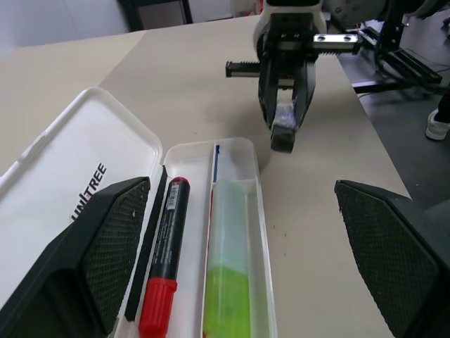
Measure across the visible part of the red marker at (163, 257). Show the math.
True size ≈ 1.8 cm
Opposite edges: (153, 255), (179, 261)
Size in pixels = √((179 − 153)² + (261 − 255)²) = 27 px
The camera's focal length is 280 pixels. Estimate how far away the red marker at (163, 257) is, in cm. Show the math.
Distance = focal length × true size ÷ size in pixels = 280 × 1.8 ÷ 27 = 18.7 cm
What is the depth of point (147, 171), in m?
0.24
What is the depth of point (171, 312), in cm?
17.7
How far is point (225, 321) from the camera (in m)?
0.15
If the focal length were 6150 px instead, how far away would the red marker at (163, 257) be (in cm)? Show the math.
Distance = focal length × true size ÷ size in pixels = 6150 × 1.8 ÷ 27 = 410.0 cm
